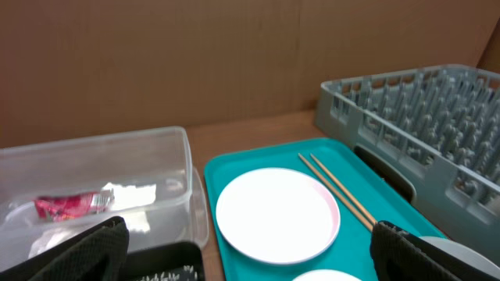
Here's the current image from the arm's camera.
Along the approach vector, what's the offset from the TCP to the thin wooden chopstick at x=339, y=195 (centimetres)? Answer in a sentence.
Measured along the approach axis, the fingertips are short of the thin wooden chopstick at x=339, y=195 by 27.6 centimetres.
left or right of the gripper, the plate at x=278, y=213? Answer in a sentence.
Relative to the gripper, the plate at x=278, y=213 is on the right.
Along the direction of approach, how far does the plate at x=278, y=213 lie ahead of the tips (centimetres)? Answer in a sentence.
To be level with the plate at x=278, y=213, the gripper must still advance 24.0 centimetres.
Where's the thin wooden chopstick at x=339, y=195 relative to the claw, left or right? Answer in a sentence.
To reach the thin wooden chopstick at x=339, y=195, the hand has to go right.
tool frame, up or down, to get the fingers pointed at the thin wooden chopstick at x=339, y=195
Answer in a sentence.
To aim directly at the thin wooden chopstick at x=339, y=195, the end effector must shift, in its own frame, down.
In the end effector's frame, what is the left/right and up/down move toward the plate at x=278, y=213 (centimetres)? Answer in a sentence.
To center the plate at x=278, y=213 on the tool axis, the gripper moves 4.4 centimetres to the right and 20.7 centimetres down.
